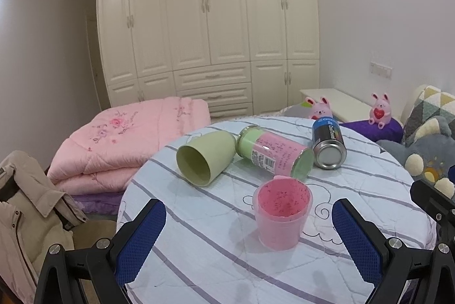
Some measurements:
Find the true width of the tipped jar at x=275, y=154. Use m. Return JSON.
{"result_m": 0.063}
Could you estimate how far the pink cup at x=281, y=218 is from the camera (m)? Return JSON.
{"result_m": 0.186}
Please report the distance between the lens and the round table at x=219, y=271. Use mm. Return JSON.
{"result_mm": 192}
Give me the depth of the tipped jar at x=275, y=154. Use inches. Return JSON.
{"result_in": 12.4}
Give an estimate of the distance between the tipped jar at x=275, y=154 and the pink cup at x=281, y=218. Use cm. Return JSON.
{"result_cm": 14.1}
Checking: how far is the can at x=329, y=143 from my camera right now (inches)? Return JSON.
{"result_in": 13.0}
